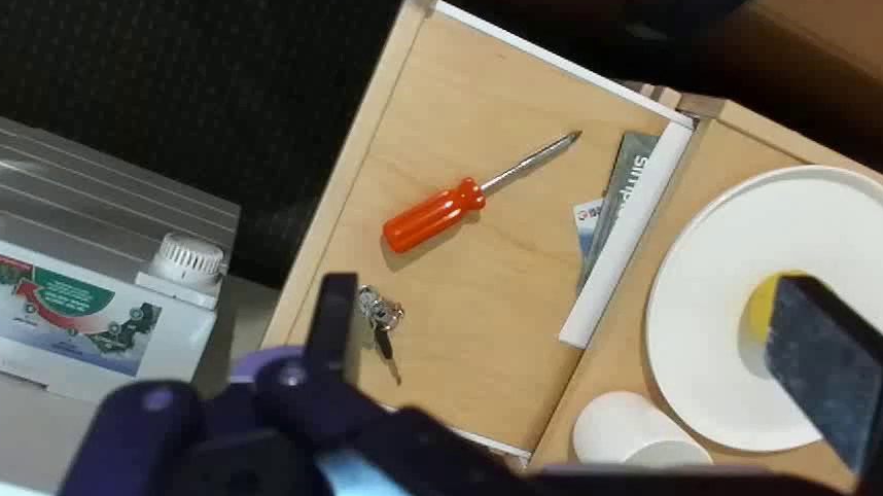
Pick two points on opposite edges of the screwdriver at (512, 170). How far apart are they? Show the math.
Physical size ~ 19.2 cm
Opposite edges: (387, 241), (581, 132)
Size in pixels = sqrt((581 - 387)**2 + (241 - 132)**2) = 223 px
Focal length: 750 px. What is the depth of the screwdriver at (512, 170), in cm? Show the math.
Depth = focal length * physical size / size in pixels = 750 * 19.2 / 223 = 64.6 cm
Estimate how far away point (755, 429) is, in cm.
74.5
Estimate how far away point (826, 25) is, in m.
0.627
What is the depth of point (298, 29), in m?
1.258
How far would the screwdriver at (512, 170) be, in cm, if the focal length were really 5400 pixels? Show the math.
Depth = focal length * physical size / size in pixels = 5400 * 19.2 / 223 = 464.9 cm
